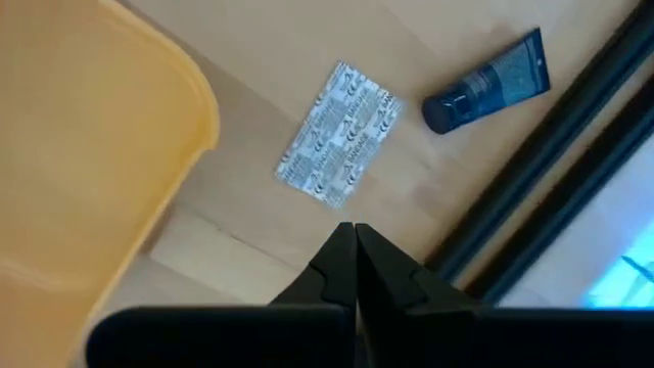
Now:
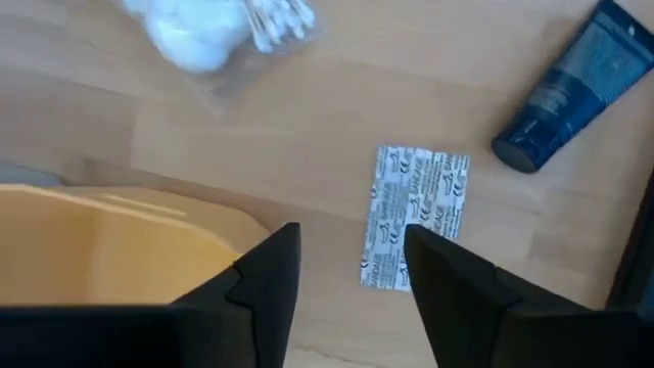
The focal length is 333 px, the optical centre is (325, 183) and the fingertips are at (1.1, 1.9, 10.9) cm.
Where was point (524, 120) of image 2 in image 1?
[455, 91]
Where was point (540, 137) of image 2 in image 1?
[460, 108]
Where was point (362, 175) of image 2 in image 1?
[314, 81]
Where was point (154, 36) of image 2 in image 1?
out of view
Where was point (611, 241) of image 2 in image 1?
[459, 203]
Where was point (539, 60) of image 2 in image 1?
[480, 52]
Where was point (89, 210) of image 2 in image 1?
out of view
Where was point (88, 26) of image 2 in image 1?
out of view
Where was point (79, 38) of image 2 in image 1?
out of view
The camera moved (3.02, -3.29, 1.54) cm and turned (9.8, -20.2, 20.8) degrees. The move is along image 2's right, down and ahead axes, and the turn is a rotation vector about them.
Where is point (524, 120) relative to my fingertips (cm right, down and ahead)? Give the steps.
Same point in image 1: (455, 91)
Lens distortion: small
Corrected for the turn = (455, 91) rotated by (-9.8, 20.2, -20.8) degrees = (563, 68)
Disparity in y = 68 - 120 = -52 px
Pixels from centre = 68 - 183 = -115 px
Depth = (focal length × move down - pixels from centre × move ahead) / disparity = (333 × (-3.29) - (-115) × 1.54) / (-52) = (-1095.57 - (-177.1)) / (-52) = -918.47 / (-52) = 17.7 cm
Right of the camera ≈ 10.7 cm
Down from the camera ≈ -3.4 cm
Offset = (right, down, depth) - fingertips = (10.7, -3.4, 17.7) - (1.1, 1.9, 10.9) = (9.6, -5.3, 6.8) cm
Between the fingers? no
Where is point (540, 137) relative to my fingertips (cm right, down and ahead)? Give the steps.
Same point in image 1: (460, 108)
Lens distortion: small
Corrected for the turn = (460, 108) rotated by (-9.8, 20.2, -20.8) degrees = (579, 82)
Disparity in y = 82 - 137 = -55 px
Pixels from centre = 82 - 183 = -101 px
Depth = (focal length × move down - pixels from centre × move ahead) / disparity = (333 × (-3.29) - (-101) × 1.54) / (-55) = (-1095.57 - (-155.54)) / (-55) = -940.03 / (-55) = 17.1 cm
Right of the camera = (x - centre x) × depth / focal length = (540 - 325) × 17.1 / 333 = 11.0 cm
Down from the camera = (y - centre y) × depth / focal length = (137 - 183) × 17.1 / 333 = -2.4 cm
Offset = (right, down, depth) - fingertips = (11.0, -2.4, 17.1) - (1.1, 1.9, 10.9) = (9.9, -4.3, 6.2) cm
Between the fingers? no
